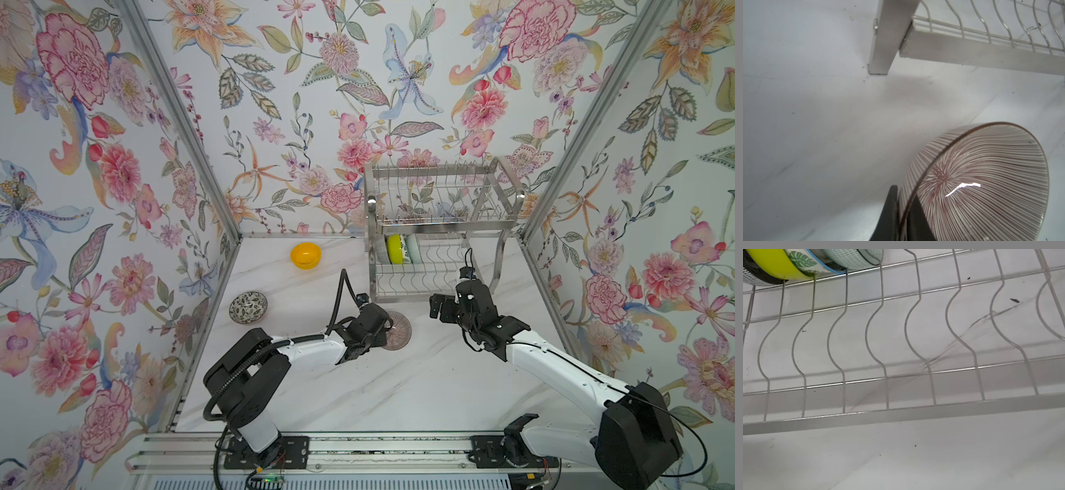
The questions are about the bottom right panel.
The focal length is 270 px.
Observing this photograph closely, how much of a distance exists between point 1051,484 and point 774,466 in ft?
0.811

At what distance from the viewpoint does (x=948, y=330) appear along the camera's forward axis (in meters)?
0.288

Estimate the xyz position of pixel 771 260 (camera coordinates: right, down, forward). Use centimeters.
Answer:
(-12.9, -9.9, 25.1)

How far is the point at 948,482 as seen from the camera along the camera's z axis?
0.232 m

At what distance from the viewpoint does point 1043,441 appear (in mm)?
239

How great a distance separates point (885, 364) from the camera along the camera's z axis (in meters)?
0.283

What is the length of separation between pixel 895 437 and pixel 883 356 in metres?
0.082

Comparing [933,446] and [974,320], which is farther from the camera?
[974,320]

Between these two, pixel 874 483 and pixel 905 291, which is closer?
pixel 874 483

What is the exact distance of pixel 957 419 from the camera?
0.254m

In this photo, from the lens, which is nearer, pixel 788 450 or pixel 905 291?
pixel 788 450

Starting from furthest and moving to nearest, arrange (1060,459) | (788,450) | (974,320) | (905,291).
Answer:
(905,291), (974,320), (788,450), (1060,459)

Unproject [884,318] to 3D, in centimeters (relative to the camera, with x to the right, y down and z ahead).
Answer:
(-2.4, -5.3, 30.2)

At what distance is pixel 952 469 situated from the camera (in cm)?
23.6

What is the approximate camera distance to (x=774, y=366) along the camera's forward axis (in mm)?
299

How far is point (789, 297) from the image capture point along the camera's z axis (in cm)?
33.8

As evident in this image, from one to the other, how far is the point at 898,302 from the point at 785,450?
19.2cm

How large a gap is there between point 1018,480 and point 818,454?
17.8cm

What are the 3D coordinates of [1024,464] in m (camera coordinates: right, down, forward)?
(0.098, 0.075, 0.233)

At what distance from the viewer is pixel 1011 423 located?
0.247 m

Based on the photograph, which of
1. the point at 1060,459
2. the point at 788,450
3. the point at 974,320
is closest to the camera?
the point at 1060,459

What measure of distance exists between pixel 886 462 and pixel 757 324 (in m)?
0.235

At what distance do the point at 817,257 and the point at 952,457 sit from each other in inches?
8.57
